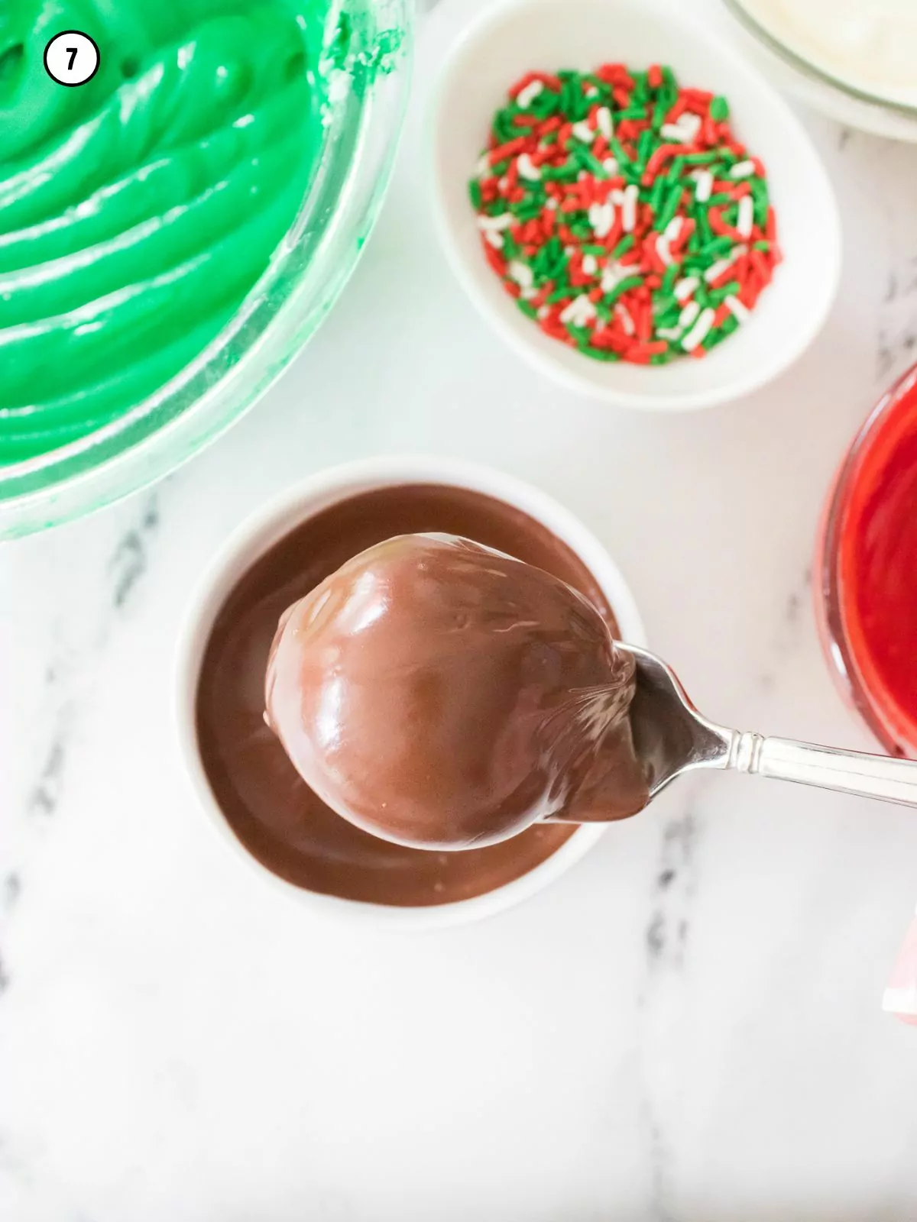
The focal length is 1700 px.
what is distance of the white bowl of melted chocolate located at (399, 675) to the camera 272 millimetres
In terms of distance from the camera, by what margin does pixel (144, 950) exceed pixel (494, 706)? 76 millimetres
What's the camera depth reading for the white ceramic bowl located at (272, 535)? 328 millimetres
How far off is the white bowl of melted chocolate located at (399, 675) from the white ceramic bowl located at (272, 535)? 67 millimetres
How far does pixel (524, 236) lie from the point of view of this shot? 352 millimetres
